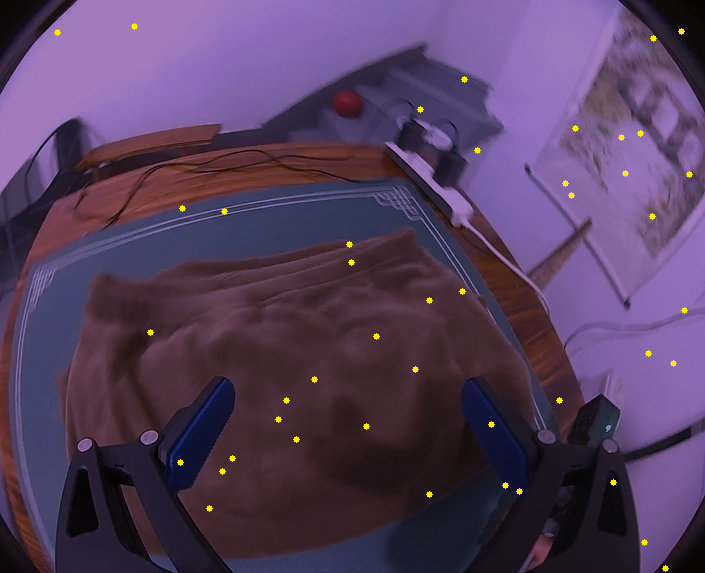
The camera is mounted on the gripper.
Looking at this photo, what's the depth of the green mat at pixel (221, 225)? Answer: The green mat at pixel (221, 225) has a depth from the camera of 343 millimeters.
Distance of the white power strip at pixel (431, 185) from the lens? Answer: The white power strip at pixel (431, 185) is at a depth of 449 millimeters.
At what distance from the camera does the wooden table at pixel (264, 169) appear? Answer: The distance between the lens and the wooden table at pixel (264, 169) is 434 millimeters.
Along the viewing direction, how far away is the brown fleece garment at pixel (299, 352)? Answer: The depth of the brown fleece garment at pixel (299, 352) is 227 millimeters.
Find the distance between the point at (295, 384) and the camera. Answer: From the viewpoint of this photo, the point at (295, 384) is 212 millimeters away.
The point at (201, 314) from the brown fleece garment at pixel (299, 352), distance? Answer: Going straight from the point at (201, 314) to the brown fleece garment at pixel (299, 352) covers 104 millimeters.
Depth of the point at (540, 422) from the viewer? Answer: The point at (540, 422) appears at a camera distance of 273 millimeters.
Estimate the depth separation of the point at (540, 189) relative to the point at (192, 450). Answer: Subtracting the depth of the point at (192, 450) from that of the point at (540, 189) gives 868 millimeters.
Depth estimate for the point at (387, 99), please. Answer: From the viewpoint of this photo, the point at (387, 99) is 1366 millimeters away.
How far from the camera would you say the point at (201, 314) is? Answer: The point at (201, 314) sits 234 millimeters from the camera.
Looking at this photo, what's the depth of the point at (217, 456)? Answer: The camera depth at the point at (217, 456) is 172 millimeters.
